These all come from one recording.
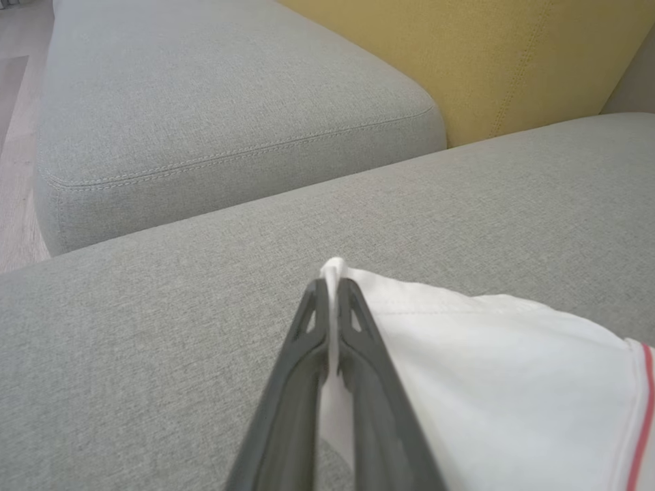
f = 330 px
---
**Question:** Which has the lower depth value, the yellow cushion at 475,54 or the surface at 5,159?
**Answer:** yellow cushion at 475,54

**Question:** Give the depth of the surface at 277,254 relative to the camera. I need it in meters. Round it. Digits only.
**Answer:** 0.22

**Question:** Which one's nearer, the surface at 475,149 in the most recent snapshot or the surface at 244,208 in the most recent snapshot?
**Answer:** surface at 244,208 in the most recent snapshot

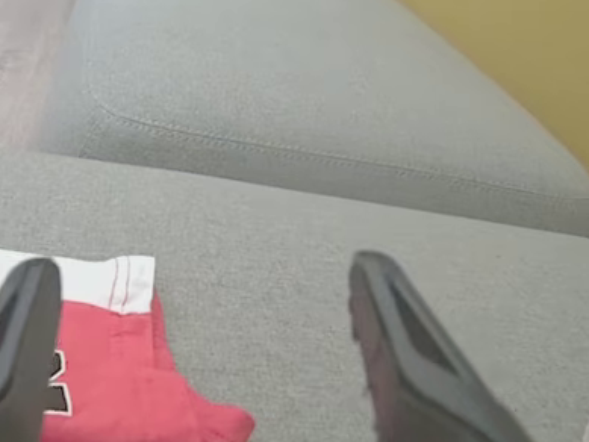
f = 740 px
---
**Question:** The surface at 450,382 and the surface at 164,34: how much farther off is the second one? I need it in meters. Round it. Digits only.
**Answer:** 0.68

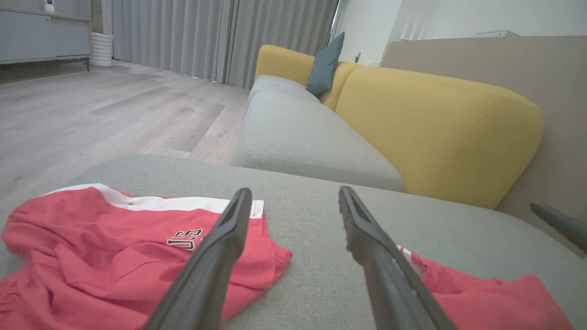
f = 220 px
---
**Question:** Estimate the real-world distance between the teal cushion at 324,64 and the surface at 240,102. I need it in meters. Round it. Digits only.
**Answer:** 1.15

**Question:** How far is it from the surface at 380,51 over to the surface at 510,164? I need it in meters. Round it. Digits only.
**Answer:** 1.47

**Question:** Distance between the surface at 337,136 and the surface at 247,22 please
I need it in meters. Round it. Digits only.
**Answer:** 3.17

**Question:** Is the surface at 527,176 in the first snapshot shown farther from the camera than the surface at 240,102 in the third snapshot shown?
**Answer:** No.

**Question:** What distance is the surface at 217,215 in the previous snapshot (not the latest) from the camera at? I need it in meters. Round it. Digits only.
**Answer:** 0.43

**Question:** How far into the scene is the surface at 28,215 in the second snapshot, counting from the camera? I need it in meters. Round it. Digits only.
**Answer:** 0.37

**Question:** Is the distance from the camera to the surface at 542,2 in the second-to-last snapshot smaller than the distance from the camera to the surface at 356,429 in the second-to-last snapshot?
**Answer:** No.

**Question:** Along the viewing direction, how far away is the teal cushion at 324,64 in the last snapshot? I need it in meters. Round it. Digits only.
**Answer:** 1.82

